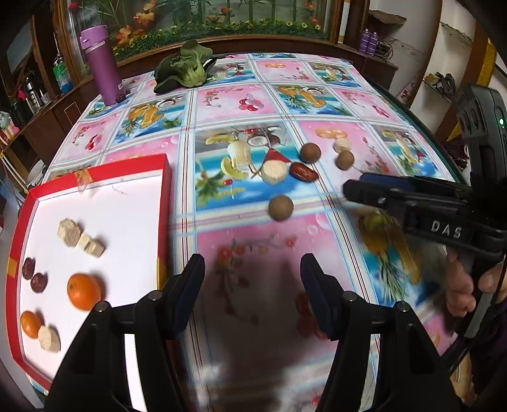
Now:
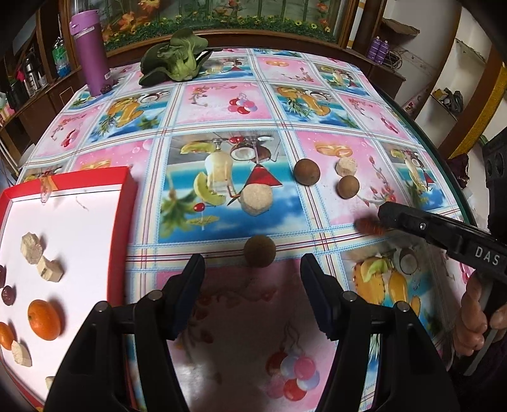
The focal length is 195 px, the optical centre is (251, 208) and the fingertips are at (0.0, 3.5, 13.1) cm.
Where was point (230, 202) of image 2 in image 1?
[252, 177]
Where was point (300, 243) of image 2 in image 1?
[311, 203]
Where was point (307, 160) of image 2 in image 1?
[310, 144]
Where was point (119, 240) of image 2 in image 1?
[163, 213]
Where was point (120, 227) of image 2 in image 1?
[164, 202]
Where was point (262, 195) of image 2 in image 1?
[278, 168]
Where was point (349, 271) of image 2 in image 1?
[355, 223]
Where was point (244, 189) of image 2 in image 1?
[263, 165]
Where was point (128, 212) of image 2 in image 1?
[167, 191]
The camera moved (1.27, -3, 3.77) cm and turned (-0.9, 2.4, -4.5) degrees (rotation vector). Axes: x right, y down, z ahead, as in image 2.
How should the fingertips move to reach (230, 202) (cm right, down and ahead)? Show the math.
Same point in image 1: (252, 177)
Lens distortion: small
Without the rotation = (252, 177) rotated by (0.9, -2.4, 4.5) degrees = (246, 174)
Parallax in y = 174 − 202 = -28 px
Pixels from centre = 174 − 208 = -34 px
Depth = (focal length × move down − pixels from centre × move ahead) / parallax = (195 × (-3) − (-34) × 3.77) / (-28) = (-585 − (-128.18)) / (-28) = -456.82 / (-28) = 16.3 cm
Right of the camera = (x − centre x) × depth / focal length = (230 − 251) × 16.3 / 195 = -1.8 cm
Down from the camera = (y − centre y) × depth / focal length = (202 − 208) × 16.3 / 195 = -0.5 cm
From the fingertips = (right, down, depth) − fingertips = (-1.8, -0.5, 16.3) − (0.0, 3.5, 13.1) = (-1.8, -4.0, 3.2) cm
Would closing now pinch that exact spot? no
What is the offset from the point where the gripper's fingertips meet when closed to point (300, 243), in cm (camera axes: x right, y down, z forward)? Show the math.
Same point in image 1: (311, 203)
Lens distortion: small
Without the rotation = (311, 203) rotated by (0.9, -2.4, 4.5) degrees = (303, 204)
Parallax in y = 204 − 243 = -39 px
Pixels from centre = 204 − 208 = -4 px
Depth = (focal length × move down − pixels from centre × move ahead) / parallax = (195 × (-3) − (-4) × 3.77) / (-39) = (-585 − (-15.08)) / (-39) = -569.92 / (-39) = 14.6 cm
Right of the camera ≈ 3.8 cm
Down from the camera ≈ 2.7 cm
From the fingertips = (right, down, depth) − fingertips = (3.8, 2.7, 14.6) − (0.0, 3.5, 13.1) = (3.8, -0.8, 1.5) cm
Would closing now pinch that exact spot? no
